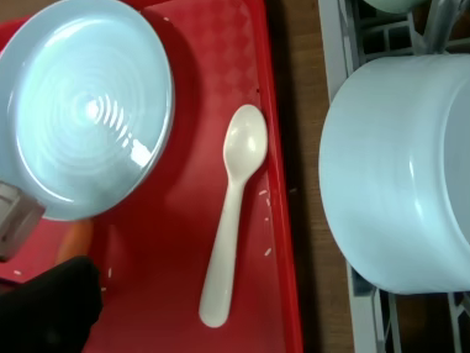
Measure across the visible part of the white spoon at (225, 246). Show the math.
True size ≈ 15.9 cm
Edge pixels: (209, 327), (253, 106)
Apparent size = √((253 - 209)² + (327 - 106)²) = 225 px
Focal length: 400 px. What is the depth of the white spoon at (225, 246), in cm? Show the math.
Distance = focal length × true size / apparent size = 400 × 15.9 / 225 = 28.3 cm
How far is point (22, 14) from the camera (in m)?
0.382
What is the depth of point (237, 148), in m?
0.291
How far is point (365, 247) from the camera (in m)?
0.163
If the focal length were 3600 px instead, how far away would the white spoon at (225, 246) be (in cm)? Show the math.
Distance = focal length × true size / apparent size = 3600 × 15.9 / 225 = 254.4 cm
